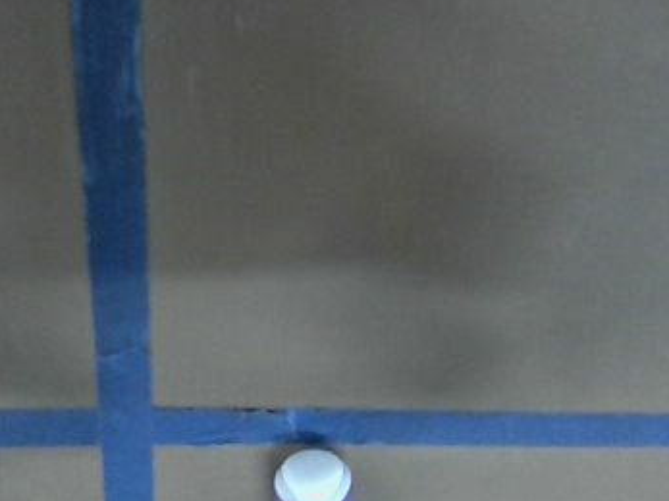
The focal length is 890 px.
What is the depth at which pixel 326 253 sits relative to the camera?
16.2cm

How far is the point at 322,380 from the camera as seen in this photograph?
0.582 ft

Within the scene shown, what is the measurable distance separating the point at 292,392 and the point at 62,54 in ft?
0.255

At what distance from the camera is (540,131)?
0.510 ft

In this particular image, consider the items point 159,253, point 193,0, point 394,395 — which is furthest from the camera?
point 394,395

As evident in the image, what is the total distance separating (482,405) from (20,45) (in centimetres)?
11.3

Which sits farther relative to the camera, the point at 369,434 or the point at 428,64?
the point at 369,434

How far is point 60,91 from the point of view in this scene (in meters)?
0.143

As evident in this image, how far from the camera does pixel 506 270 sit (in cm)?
16.9

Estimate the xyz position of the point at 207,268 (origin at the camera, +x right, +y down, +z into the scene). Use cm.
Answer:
(-2.3, 0.3, 16.1)

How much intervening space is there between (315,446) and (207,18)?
92 millimetres

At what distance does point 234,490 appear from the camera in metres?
0.190

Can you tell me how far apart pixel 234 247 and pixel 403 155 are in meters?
0.034

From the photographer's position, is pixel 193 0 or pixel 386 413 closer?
pixel 193 0

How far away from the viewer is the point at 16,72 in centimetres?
14.1

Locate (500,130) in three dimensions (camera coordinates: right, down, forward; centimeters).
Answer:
(2.8, -2.1, 15.4)

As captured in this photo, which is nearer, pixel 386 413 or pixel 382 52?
pixel 382 52

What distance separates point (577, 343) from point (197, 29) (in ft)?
0.319

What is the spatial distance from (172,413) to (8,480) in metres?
0.038

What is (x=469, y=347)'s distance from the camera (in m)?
0.178

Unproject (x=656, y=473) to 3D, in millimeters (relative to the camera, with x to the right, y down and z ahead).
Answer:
(74, 51, 202)

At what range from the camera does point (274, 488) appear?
0.187m

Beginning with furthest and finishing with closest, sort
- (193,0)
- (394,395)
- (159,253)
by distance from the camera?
(394,395) → (159,253) → (193,0)
